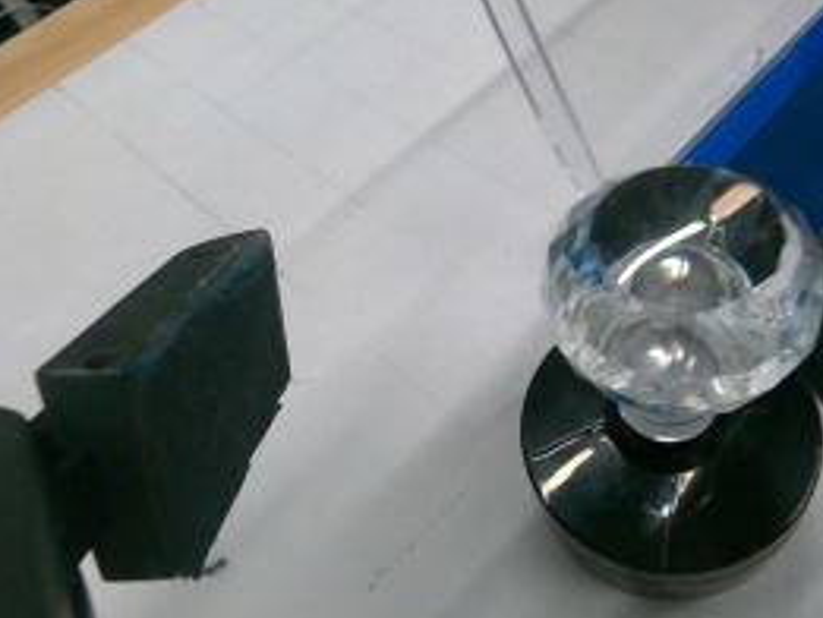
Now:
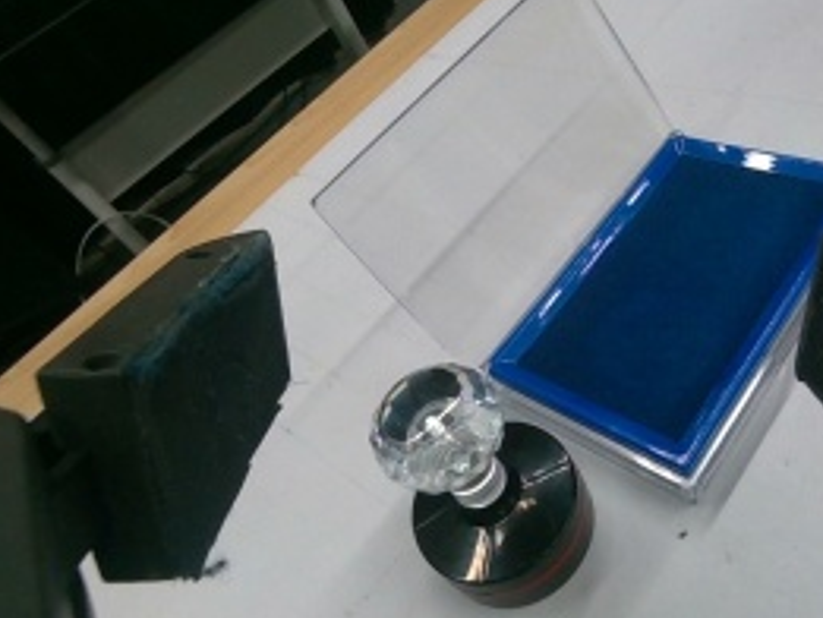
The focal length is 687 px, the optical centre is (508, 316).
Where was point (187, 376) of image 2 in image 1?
on the gripper
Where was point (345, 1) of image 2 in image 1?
out of view
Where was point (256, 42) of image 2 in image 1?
out of view
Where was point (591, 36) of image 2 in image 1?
out of view
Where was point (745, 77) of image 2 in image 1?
out of view
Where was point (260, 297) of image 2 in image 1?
on the gripper
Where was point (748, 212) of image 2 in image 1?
out of view
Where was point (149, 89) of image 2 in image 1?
out of view
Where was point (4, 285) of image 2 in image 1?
out of view
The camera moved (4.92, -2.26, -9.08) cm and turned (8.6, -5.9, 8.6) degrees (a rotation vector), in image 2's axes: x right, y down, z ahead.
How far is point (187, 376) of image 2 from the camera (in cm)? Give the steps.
Same point in image 1: it moves with the camera, so can't triangulate
Depth by eye: about 7.6 cm
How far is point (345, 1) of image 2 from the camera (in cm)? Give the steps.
Same point in image 1: out of view, so can't triangulate
Depth by eye: about 178.4 cm
